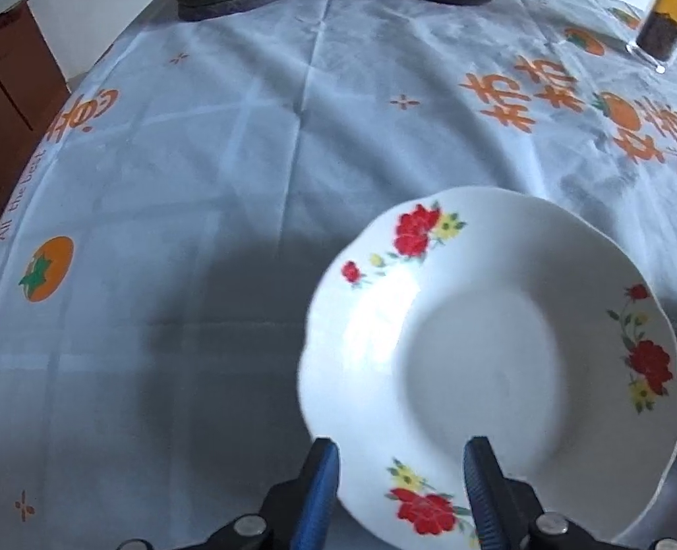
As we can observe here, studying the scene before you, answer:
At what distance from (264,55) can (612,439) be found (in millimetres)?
405

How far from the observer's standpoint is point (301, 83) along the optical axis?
1.030 feet

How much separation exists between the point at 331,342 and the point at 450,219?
3.32 inches

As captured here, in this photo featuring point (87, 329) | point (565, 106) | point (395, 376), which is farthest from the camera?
point (565, 106)

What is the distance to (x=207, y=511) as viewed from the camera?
0.551 feet

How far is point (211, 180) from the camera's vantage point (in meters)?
0.268

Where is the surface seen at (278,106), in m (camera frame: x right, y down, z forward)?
(-0.051, -0.136, 0.301)

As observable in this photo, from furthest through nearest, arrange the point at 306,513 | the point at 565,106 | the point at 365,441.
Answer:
the point at 565,106, the point at 365,441, the point at 306,513

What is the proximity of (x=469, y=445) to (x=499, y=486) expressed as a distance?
0.073 ft

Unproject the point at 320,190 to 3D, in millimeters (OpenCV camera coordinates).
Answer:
(-13, -54, 255)

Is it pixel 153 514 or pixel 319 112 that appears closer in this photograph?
pixel 153 514

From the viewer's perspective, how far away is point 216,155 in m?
0.279

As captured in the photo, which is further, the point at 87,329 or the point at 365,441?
the point at 87,329

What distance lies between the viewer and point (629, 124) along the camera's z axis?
290 millimetres

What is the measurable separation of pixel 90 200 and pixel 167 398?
183 millimetres

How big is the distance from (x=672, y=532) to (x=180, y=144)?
0.430 metres

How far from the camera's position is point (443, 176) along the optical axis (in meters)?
0.255

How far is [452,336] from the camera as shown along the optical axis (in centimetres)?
18.6

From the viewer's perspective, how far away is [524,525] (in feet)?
0.214

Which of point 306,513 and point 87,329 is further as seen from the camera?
point 87,329

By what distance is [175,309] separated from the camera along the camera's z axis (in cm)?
22.2

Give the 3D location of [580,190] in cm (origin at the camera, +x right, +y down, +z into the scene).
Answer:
(16.9, -6.8, 24.8)

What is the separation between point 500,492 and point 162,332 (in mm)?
197
